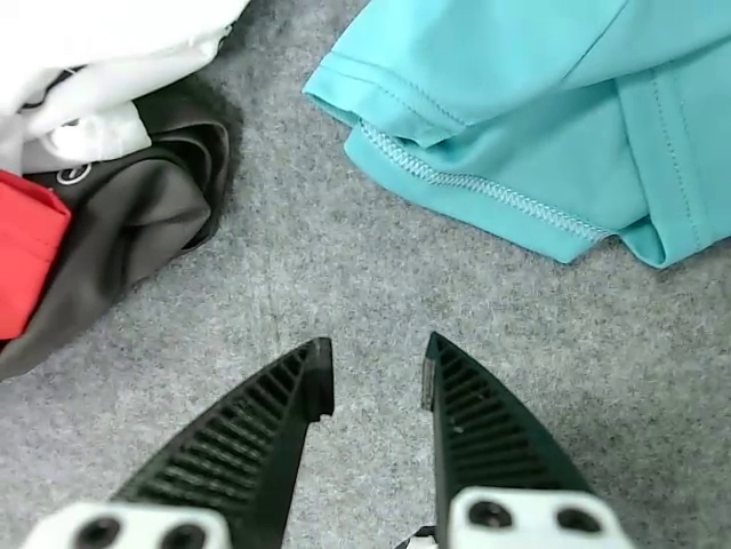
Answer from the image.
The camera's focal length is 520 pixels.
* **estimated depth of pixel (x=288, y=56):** 210mm
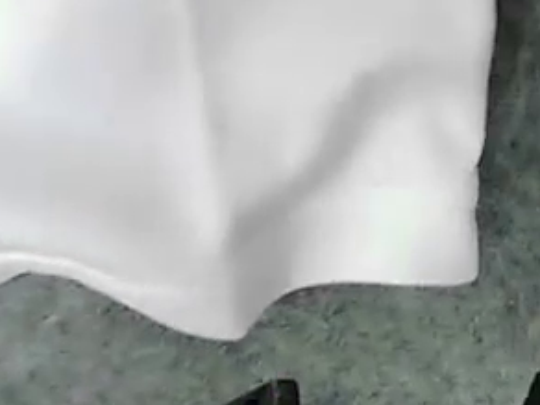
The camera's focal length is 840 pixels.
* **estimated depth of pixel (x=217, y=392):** 173mm
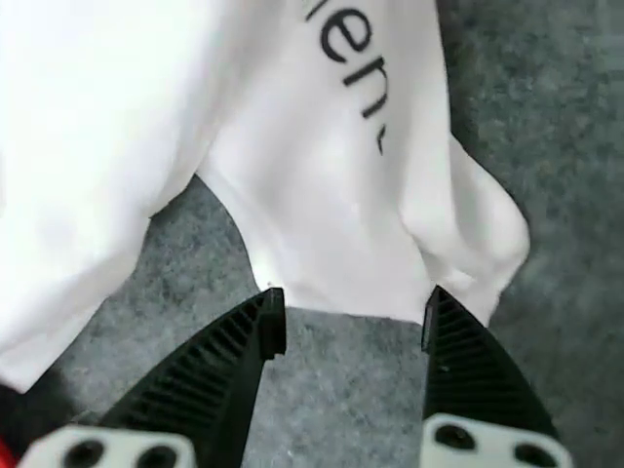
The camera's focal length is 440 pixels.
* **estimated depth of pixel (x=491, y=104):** 138mm
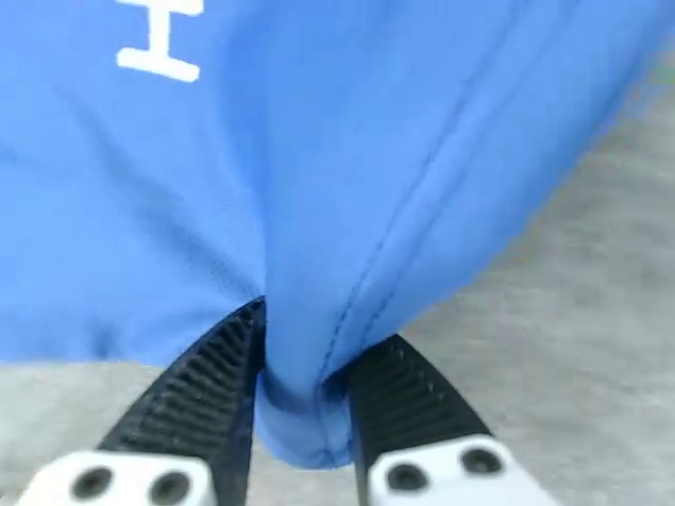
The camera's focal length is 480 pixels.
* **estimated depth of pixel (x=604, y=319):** 161mm
